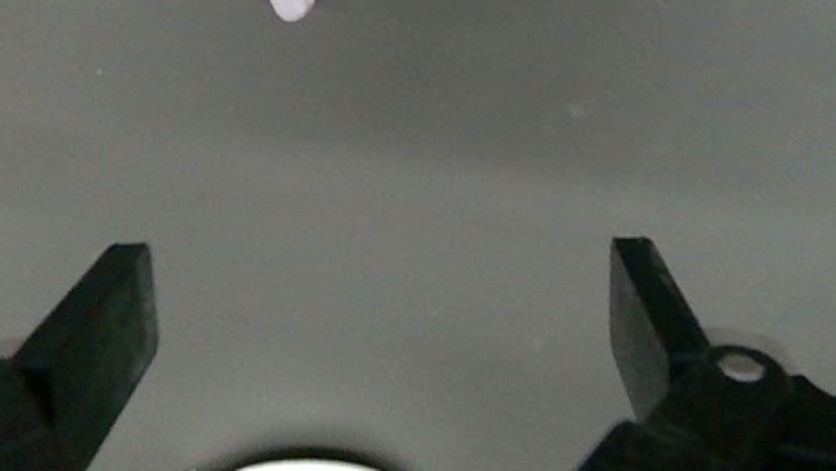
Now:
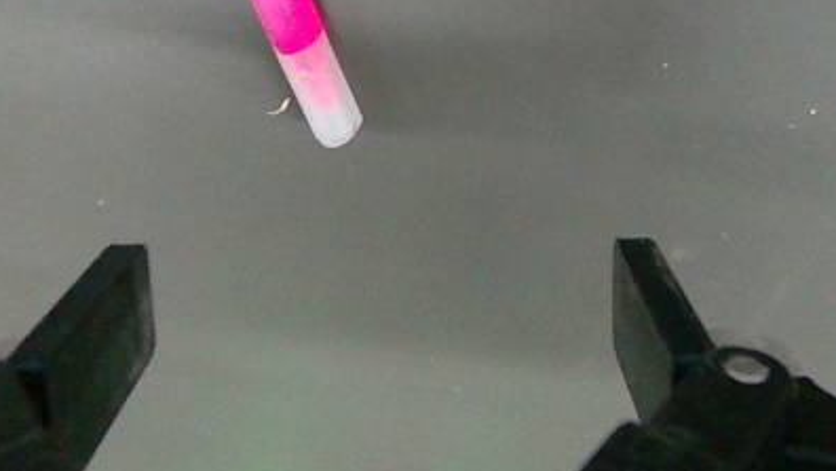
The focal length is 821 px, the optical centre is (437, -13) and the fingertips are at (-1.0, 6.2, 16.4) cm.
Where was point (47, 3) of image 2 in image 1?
out of view
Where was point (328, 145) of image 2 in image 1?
[288, 20]
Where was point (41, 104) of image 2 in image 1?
out of view
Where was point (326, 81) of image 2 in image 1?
out of view
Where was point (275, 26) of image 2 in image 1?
out of view
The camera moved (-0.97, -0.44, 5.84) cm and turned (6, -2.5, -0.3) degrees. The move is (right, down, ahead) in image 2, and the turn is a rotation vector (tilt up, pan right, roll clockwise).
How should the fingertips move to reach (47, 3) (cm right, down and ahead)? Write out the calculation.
Same point in image 1: out of view, so can't triangulate
Estimated depth ≈ 23.4 cm
Right of the camera = (x − centre x) × depth / focal length = (47 − 437) × 23.4 / 821 = -11.1 cm
Down from the camera = (y − centre y) × depth / focal length = (3 − (-13)) × 23.4 / 821 = 0.5 cm
Offset = (right, down, depth) − fingertips = (-11.1, 0.5, 23.4) − (-1.0, 6.2, 16.4) = (-10.1, -5.7, 7.0) cm
Between the fingers? no
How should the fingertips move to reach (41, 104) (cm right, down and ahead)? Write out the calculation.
Same point in image 1: out of view, so can't triangulate
Estimated depth ≈ 25.4 cm
Right of the camera = (x − centre x) × depth / focal length = (41 − 437) × 25.4 / 821 = -12.3 cm
Down from the camera = (y − centre y) × depth / focal length = (104 − (-13)) × 25.4 / 821 = 3.6 cm
Offset = (right, down, depth) − fingertips = (-12.3, 3.6, 25.4) − (-1.0, 6.2, 16.4) = (-11.3, -2.6, 9.0) cm
Between the fingers? no
